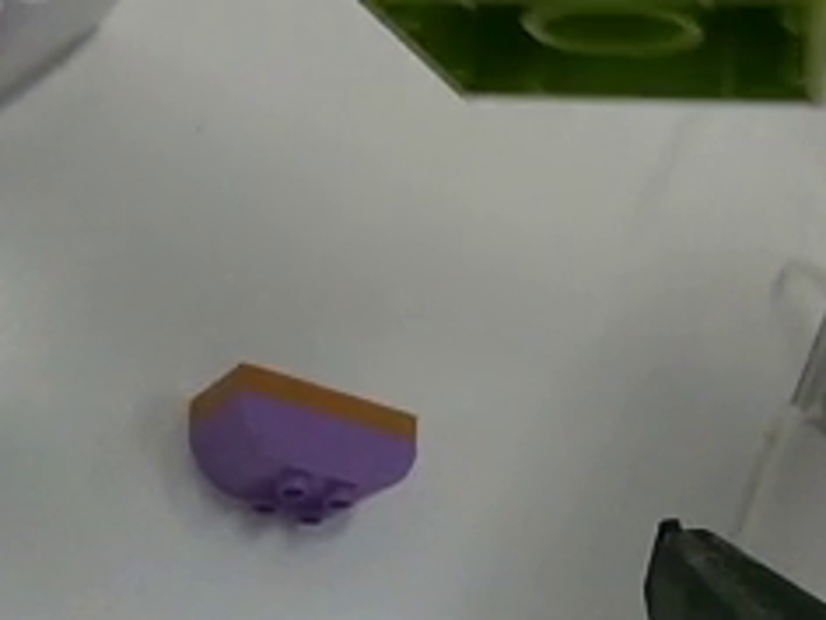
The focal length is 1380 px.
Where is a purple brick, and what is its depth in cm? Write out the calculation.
Pixel: (306, 464)
Opposite edges: (192, 432), (383, 489)
Apparent size = √((383 − 192)² + (489 − 432)²) = 199 px
Actual size ≈ 6.0 cm
Depth = focal length × actual size / apparent size = 1380 × 6.0 / 199 = 41.6 cm
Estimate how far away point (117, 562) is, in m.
0.386
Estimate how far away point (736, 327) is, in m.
0.603
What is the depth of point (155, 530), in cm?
39.8
